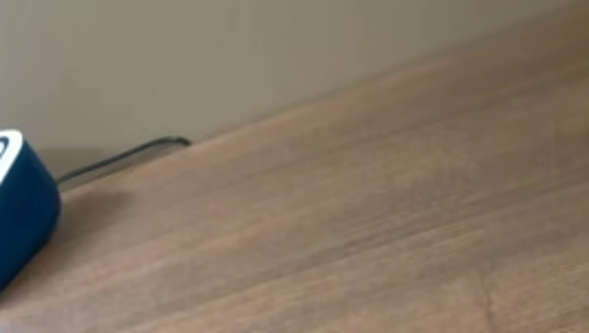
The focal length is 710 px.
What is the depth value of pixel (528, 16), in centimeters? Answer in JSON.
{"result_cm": 60.7}
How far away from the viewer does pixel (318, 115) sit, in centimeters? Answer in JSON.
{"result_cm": 61.0}
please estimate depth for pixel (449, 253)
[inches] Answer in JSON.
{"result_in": 15.7}
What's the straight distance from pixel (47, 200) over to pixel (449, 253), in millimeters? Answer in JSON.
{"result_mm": 343}
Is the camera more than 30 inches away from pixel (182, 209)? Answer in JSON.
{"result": false}
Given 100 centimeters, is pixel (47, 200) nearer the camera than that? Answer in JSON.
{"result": true}
